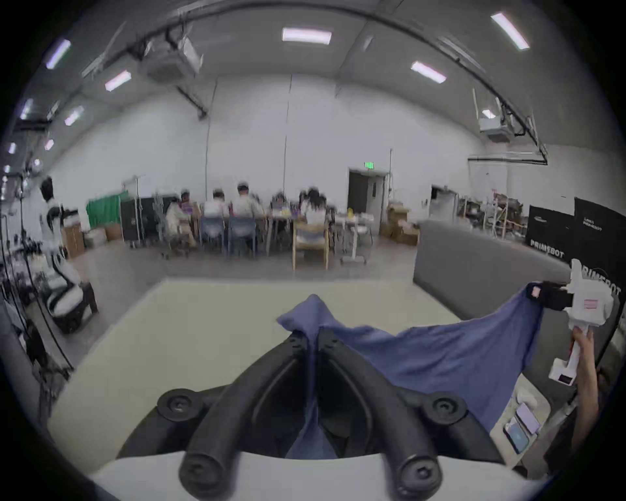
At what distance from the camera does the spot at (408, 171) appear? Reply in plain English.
Approximately 5.96 metres.
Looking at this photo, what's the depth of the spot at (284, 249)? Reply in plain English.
Roughly 3.96 metres.
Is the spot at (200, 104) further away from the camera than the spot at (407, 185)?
No.
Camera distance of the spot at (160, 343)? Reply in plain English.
It's roughly 0.58 metres from the lens.
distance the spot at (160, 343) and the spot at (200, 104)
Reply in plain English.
My estimate is 6.20 metres.
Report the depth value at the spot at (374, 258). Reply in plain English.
3.63 metres or so.
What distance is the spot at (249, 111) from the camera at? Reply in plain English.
That's 4.60 metres.
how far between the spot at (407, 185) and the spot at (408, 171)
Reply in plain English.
Close to 0.56 metres.
